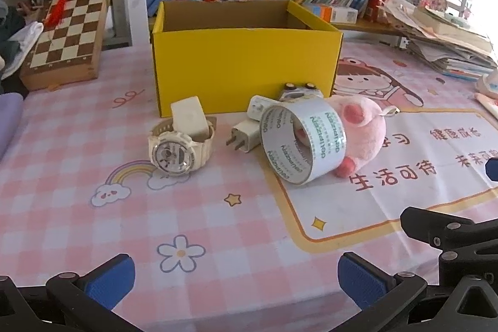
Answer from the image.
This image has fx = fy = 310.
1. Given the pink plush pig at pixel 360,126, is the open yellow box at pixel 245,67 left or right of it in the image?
left
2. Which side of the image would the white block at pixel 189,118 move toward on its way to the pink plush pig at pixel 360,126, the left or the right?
right
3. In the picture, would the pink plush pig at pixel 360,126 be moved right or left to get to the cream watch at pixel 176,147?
left
